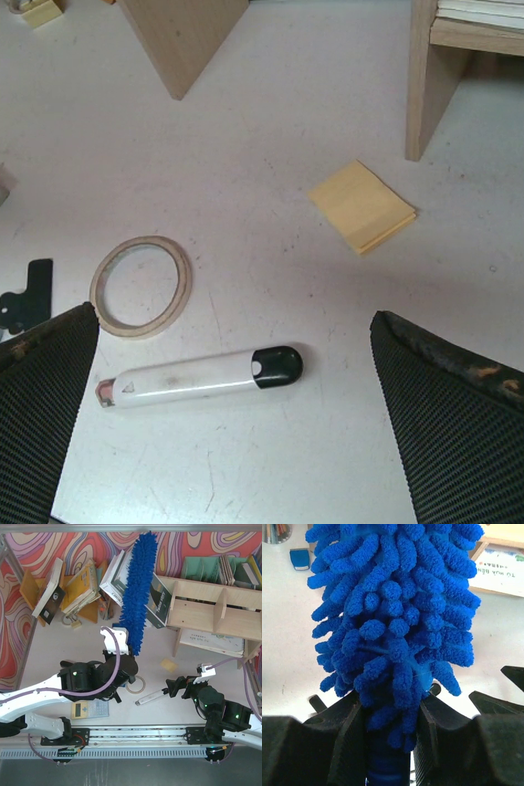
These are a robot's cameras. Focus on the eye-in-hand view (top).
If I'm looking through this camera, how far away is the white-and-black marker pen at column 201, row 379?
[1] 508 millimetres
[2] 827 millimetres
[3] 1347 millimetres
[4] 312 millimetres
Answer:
[4] 312 millimetres
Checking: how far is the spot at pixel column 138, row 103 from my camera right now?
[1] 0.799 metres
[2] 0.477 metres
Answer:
[2] 0.477 metres
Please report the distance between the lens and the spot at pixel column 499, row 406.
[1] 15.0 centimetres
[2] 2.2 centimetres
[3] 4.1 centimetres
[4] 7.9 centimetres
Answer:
[4] 7.9 centimetres
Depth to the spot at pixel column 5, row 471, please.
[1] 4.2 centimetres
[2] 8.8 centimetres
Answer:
[2] 8.8 centimetres
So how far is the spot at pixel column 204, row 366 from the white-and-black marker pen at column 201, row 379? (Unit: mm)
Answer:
9 millimetres
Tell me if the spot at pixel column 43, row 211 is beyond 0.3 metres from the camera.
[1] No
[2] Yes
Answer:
[2] Yes
